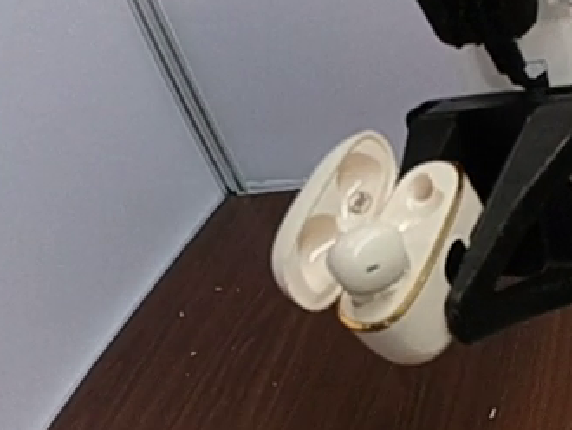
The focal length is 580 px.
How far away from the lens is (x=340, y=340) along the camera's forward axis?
58.1cm

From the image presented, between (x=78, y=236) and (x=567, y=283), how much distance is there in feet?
2.345

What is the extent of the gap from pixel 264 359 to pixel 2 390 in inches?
13.28

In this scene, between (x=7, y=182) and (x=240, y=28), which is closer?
(x=7, y=182)

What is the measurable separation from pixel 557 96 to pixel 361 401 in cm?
39.0

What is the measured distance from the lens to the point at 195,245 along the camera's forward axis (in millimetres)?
877

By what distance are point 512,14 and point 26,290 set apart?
0.688 m

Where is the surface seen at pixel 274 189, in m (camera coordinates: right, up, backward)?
(-0.018, 0.040, -0.929)

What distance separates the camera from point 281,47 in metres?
0.825

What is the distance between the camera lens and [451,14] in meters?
0.172

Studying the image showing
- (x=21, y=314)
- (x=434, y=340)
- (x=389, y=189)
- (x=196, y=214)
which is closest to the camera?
(x=434, y=340)

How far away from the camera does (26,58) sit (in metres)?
0.717

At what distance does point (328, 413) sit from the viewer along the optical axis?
1.669ft

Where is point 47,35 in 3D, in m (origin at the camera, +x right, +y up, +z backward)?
(-0.336, 0.241, -0.743)

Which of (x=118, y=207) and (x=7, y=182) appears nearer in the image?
(x=7, y=182)

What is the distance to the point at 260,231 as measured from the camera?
830 mm

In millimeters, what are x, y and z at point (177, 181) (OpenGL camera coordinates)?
(-176, 54, -935)

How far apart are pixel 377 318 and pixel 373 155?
0.159 ft

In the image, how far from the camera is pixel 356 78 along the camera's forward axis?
800 mm

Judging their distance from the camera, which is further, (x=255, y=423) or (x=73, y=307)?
(x=73, y=307)

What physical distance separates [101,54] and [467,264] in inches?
31.27

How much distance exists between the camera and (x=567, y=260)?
172 mm

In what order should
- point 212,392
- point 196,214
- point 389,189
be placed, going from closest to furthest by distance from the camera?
1. point 389,189
2. point 212,392
3. point 196,214
